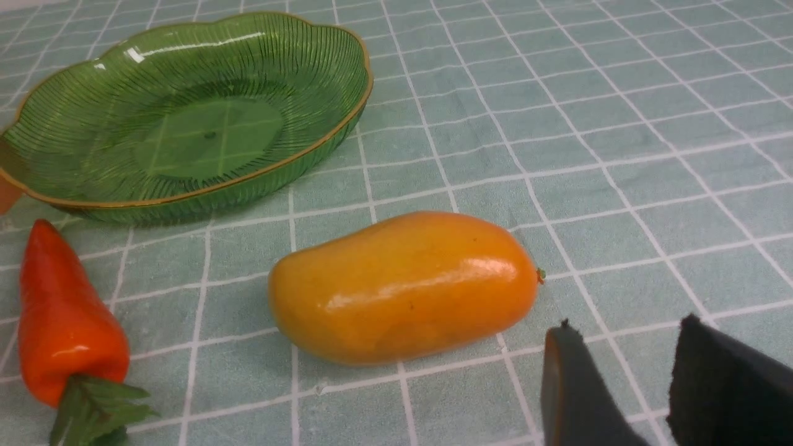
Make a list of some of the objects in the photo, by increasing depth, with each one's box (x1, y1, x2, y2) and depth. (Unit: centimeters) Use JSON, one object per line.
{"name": "orange mango", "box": [268, 211, 542, 366], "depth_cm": 22.7}
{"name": "red chili pepper", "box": [18, 219, 148, 444], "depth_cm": 23.0}
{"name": "green glass plate", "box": [0, 12, 374, 225], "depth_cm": 43.5}

